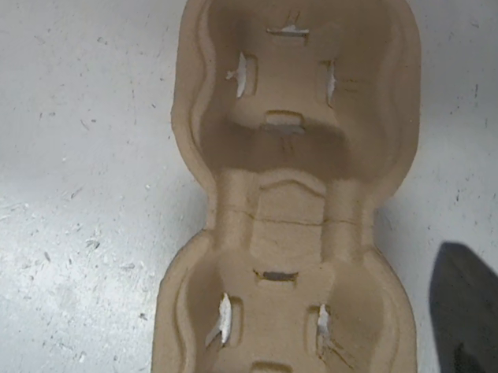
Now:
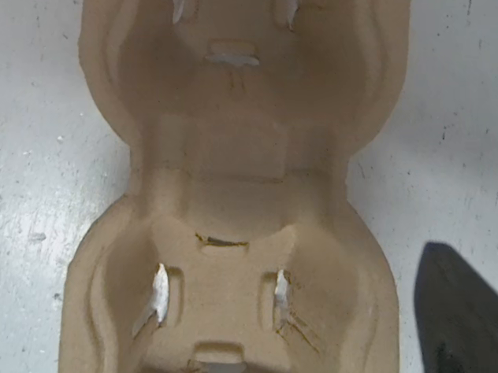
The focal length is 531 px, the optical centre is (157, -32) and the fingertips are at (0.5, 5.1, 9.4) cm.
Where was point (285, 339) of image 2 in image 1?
[326, 363]
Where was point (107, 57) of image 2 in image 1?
[192, 124]
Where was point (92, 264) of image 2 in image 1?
[178, 282]
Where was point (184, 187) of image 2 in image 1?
[247, 226]
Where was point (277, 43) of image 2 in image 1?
[319, 116]
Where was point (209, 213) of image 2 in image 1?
[266, 249]
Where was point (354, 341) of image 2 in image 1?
[381, 357]
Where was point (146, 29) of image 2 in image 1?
[219, 103]
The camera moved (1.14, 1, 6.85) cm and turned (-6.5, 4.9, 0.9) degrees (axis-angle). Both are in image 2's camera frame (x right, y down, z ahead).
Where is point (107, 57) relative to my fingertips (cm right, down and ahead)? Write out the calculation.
Same point in image 1: (192, 124)
Lens distortion: small
Without the rotation = (192, 124) rotated by (6.5, -4.9, -0.9) degrees = (148, 60)
Parallax in x = 148 - 107 = 41 px
Pixels from centre = 148 - 157 = -9 px
Depth = (focal length * move right - pixels from centre * move ahead) / parallax = (531 * 1.14 - (-9) * 6.85) / 41 = (605.34 - (-61.65)) / 41 = 666.99 / 41 = 16.3 cm
Right of the camera: about -1.5 cm
Down from the camera: about 2.5 cm
From the fingertips = (right, down, depth) - fingertips = (-1.5, 2.5, 16.3) - (0.5, 5.1, 9.4) = (-2.0, -2.6, 6.9) cm
If I closed now, would that point be between the fingertips? no
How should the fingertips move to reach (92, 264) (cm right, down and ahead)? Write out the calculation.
Same point in image 1: (178, 282)
Lens distortion: small, but non-square pixels can throw off triangulation
Depth: about 16.0 cm
Right of the camera: about -2.0 cm
Down from the camera: about 8.3 cm
From the fingertips = (right, down, depth) - fingertips = (-2.0, 8.3, 16.0) - (0.5, 5.1, 9.4) = (-2.5, 3.2, 6.6) cm
If I closed now, would that point be between the fingertips? no
